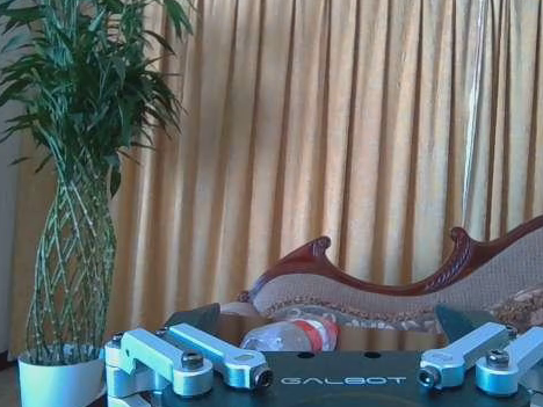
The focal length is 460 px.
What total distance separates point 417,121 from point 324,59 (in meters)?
0.602

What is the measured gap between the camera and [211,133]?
8.324 ft

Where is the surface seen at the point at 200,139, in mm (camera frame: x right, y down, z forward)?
(-388, -351, 2546)

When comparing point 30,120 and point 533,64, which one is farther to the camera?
point 533,64

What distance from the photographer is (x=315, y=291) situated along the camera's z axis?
179.0 centimetres

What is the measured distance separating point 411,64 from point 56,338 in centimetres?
211.5

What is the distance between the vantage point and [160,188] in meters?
2.580

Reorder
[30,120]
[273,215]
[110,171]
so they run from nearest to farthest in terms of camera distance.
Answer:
[30,120] < [110,171] < [273,215]

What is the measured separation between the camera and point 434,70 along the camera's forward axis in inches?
92.31

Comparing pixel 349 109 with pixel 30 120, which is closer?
pixel 30 120

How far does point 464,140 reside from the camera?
2.303 metres

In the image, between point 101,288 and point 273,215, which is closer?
point 101,288

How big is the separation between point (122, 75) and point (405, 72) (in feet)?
4.732

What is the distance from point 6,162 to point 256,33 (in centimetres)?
154.8

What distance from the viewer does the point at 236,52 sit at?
252.8cm

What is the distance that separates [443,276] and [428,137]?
0.848 meters

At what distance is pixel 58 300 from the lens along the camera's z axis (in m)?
1.899

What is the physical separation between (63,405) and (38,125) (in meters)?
1.121

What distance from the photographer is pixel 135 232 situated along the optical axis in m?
2.568

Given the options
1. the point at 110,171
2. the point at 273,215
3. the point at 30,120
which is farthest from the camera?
the point at 273,215

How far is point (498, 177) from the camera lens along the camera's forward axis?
229.7 centimetres

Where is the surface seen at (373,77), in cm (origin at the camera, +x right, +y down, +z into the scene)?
(54.2, -67.4, 239.4)

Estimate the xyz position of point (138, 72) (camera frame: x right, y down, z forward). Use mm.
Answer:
(-549, -545, 1937)
